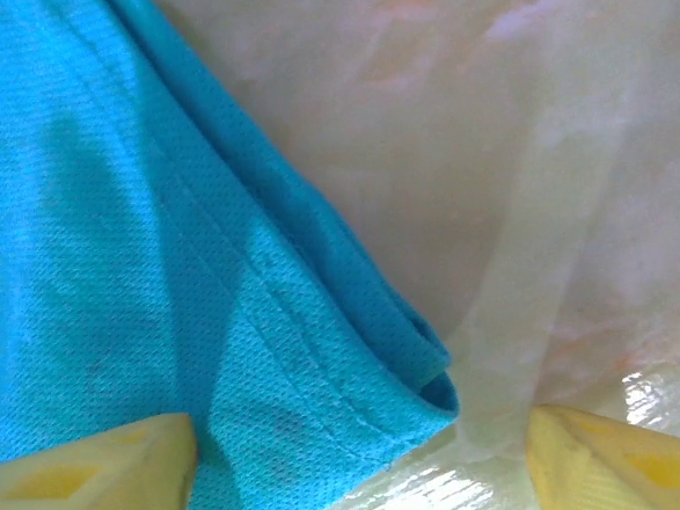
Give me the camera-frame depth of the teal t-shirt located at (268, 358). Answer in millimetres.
Around 87 mm

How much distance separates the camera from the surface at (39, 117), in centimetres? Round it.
Around 9 cm

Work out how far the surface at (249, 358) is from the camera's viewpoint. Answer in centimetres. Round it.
Around 9 cm

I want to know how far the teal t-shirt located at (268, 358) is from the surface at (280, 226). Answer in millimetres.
Around 25 mm

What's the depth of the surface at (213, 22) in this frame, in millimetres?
Around 94 mm

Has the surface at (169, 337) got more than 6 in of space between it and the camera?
No

